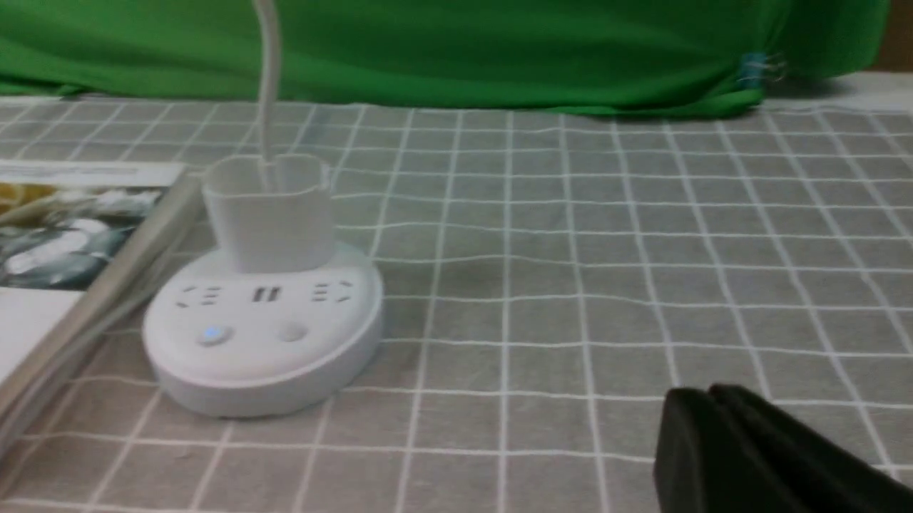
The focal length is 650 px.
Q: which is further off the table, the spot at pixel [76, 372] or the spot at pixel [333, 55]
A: spot at pixel [333, 55]
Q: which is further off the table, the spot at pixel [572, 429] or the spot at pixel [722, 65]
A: spot at pixel [722, 65]
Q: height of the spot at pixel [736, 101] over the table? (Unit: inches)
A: 0.7
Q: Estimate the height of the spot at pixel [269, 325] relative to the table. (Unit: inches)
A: 1.2
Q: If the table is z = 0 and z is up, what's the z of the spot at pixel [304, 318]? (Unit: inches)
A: 1.2
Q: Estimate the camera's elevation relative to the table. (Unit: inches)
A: 11.3
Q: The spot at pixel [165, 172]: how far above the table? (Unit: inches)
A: 1.6
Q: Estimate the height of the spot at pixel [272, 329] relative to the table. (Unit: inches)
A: 1.2
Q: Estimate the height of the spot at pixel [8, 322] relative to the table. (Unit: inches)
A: 1.4
